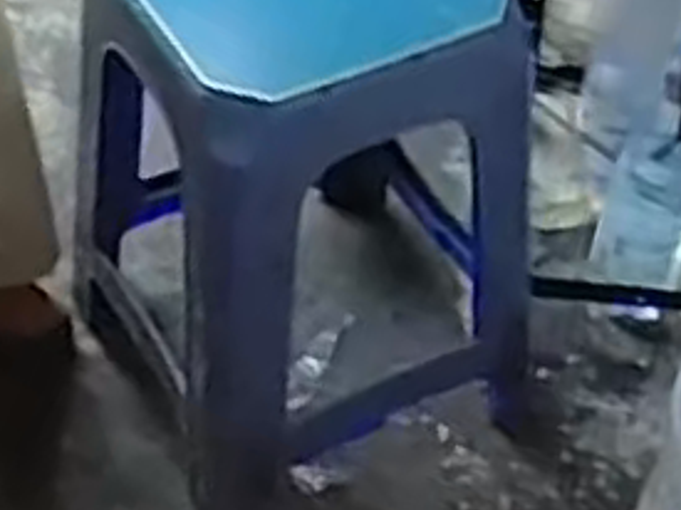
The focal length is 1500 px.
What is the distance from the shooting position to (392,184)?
1426mm

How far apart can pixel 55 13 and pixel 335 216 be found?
527 millimetres

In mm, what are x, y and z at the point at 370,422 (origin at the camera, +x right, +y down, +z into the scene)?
(26, 147, 1334)

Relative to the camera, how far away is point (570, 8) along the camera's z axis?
1.728m

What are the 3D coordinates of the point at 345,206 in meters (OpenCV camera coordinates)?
(0.005, -0.049, 1.506)

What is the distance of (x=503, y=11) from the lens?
1.107 metres

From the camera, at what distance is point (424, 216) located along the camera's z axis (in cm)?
144.4

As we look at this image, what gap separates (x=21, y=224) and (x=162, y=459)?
0.837ft

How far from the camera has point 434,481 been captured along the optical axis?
132.4cm

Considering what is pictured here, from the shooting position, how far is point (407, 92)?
1.066 m

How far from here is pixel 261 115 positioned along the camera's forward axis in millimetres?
1024

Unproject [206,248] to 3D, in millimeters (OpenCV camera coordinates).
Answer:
(-100, -5, 1118)

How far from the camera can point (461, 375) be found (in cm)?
133.8

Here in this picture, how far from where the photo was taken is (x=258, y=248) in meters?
1.116

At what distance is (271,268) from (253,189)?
0.089 m
